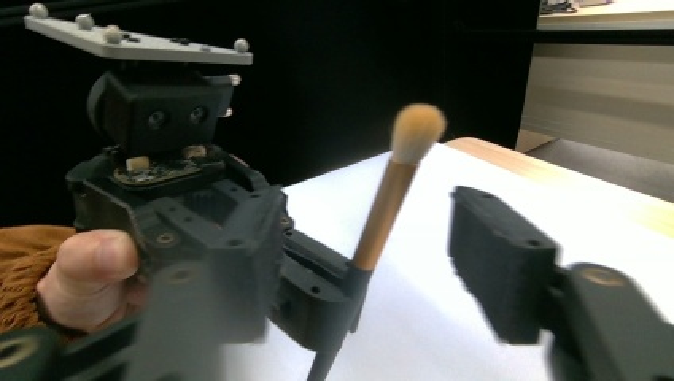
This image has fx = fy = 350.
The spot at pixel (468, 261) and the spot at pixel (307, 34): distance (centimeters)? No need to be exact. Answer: From the spot at pixel (468, 261) to the spot at pixel (307, 34) it is 117 centimeters.
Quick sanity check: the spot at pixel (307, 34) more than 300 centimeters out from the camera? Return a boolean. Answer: False
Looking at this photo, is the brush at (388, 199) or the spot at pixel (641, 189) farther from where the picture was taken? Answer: When the brush at (388, 199) and the spot at pixel (641, 189) are compared by camera distance, the farther is the spot at pixel (641, 189).
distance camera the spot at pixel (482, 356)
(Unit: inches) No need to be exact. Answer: The camera sees the spot at pixel (482, 356) at a depth of 10 inches.
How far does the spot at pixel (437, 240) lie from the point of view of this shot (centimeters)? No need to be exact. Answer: Along the camera's viewing axis, the spot at pixel (437, 240) is 38 centimeters out.
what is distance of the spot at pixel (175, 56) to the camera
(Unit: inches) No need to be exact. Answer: In camera coordinates, the spot at pixel (175, 56) has a depth of 5 inches.
